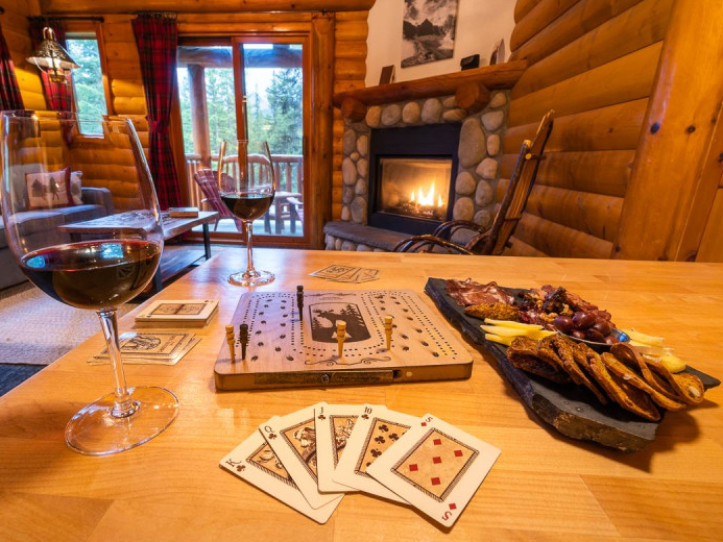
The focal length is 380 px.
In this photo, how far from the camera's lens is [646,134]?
1588 mm

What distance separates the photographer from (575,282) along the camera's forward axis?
0.88m

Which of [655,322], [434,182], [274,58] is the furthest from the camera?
[274,58]

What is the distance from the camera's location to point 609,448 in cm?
39

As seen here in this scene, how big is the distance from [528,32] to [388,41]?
1428mm

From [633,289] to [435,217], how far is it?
9.24 feet

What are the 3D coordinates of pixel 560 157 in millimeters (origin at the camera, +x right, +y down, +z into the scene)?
(1149, -656, 2266)

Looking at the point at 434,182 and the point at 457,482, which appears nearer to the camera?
the point at 457,482

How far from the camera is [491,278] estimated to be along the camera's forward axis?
88 centimetres

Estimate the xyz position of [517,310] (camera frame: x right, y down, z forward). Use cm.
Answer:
(25, 6, 63)

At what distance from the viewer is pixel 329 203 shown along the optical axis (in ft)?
15.0

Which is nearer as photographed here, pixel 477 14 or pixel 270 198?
pixel 270 198

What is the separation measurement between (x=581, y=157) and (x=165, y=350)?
220 centimetres

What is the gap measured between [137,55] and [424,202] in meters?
3.70

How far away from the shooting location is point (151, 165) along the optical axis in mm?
4346

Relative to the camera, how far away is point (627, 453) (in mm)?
383

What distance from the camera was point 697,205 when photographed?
1659 millimetres

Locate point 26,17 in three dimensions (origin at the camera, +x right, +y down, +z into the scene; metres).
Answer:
(-3.82, -2.90, 4.17)

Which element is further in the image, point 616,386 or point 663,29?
point 663,29

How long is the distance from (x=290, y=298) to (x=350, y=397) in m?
0.26

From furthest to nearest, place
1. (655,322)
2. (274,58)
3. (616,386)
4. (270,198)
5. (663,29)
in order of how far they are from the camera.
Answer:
(274,58), (663,29), (270,198), (655,322), (616,386)

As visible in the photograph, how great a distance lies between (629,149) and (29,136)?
81.6 inches

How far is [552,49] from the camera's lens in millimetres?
2367
